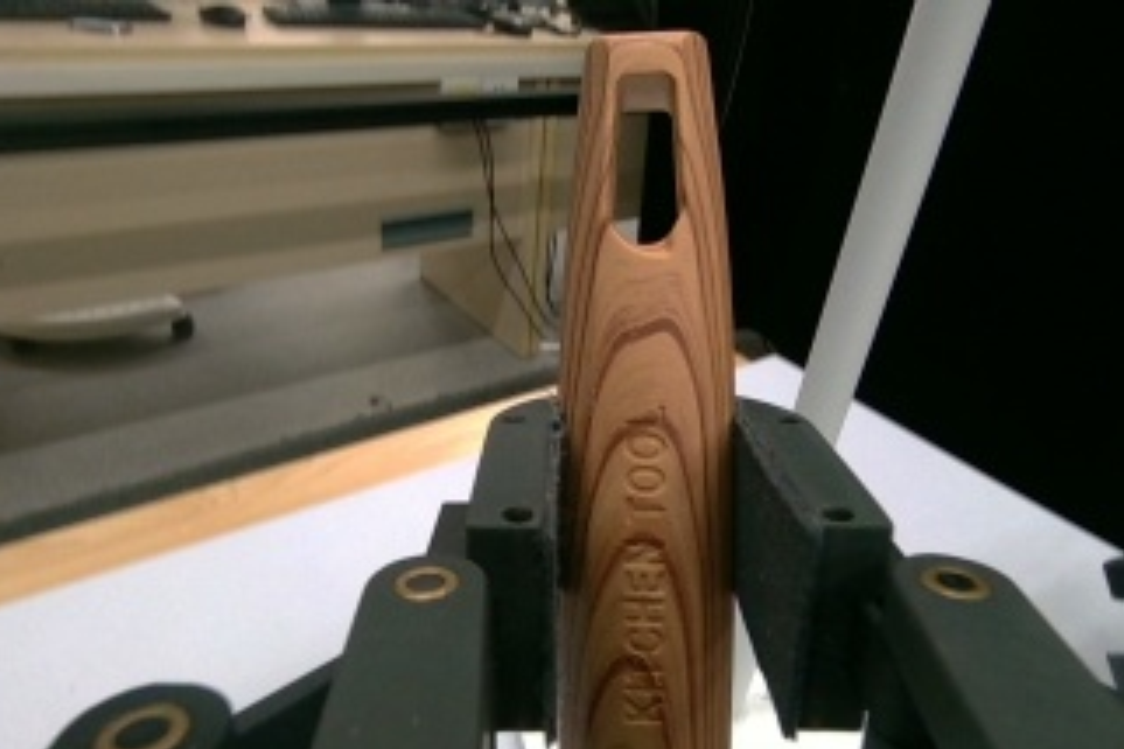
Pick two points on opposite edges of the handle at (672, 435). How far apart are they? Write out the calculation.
Actual size ≈ 2.1 cm
Edges: (565, 435), (730, 435)
Size in pixels = 730 - 565 = 165 px
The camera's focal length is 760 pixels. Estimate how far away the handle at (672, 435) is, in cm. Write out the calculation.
Depth = focal length × actual size / size in pixels = 760 × 2.1 / 165 = 9.7 cm
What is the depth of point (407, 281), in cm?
218.6
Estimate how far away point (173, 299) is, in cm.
176.7
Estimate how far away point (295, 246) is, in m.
1.419
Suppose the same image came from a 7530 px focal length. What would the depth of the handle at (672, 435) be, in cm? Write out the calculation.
Depth = focal length × actual size / size in pixels = 7530 × 2.1 / 165 = 95.8 cm
